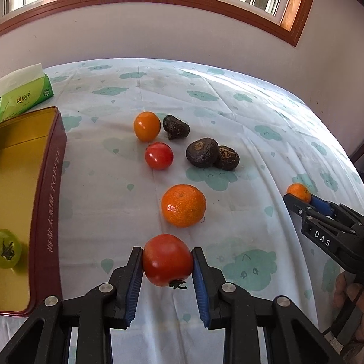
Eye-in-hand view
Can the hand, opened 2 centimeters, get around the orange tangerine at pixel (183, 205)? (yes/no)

No.

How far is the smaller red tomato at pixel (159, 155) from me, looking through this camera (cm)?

19.3

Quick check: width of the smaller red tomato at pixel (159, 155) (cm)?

3.2

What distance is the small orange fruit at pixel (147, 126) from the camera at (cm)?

20.9

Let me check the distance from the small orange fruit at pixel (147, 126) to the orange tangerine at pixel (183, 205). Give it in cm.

11.5

